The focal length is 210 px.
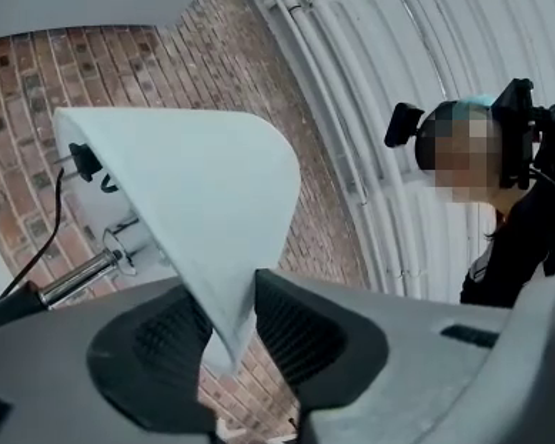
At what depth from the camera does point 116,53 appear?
43.6 centimetres

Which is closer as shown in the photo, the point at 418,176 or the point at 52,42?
the point at 52,42

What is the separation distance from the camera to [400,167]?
1829 millimetres

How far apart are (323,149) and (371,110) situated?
447 millimetres

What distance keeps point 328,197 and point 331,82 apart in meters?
0.810

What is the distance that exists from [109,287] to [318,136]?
5.143 feet

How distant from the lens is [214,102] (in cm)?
78.0

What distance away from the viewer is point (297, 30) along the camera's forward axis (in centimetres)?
114.0

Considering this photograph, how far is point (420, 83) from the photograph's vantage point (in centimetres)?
136.2

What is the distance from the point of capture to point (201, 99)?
72.8 centimetres

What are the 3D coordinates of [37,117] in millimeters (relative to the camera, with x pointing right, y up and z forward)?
(-601, 229, 293)

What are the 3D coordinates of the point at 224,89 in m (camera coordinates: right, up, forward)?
(-0.223, 0.595, 0.829)

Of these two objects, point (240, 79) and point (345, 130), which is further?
point (345, 130)

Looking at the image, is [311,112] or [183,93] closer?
[183,93]

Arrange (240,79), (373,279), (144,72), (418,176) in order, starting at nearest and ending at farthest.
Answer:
(144,72) → (240,79) → (418,176) → (373,279)

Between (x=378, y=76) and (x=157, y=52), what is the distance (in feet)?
5.436

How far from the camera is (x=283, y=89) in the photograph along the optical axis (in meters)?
1.243

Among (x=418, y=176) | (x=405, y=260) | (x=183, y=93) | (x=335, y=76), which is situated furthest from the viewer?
(x=405, y=260)

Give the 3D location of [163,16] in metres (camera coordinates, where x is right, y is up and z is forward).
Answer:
(-0.366, 0.694, 0.451)

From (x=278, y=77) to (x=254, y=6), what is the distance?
68.5 cm

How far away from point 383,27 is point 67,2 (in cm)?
194.9

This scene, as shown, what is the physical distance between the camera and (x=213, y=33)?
30.77 inches

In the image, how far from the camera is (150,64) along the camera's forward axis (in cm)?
54.1
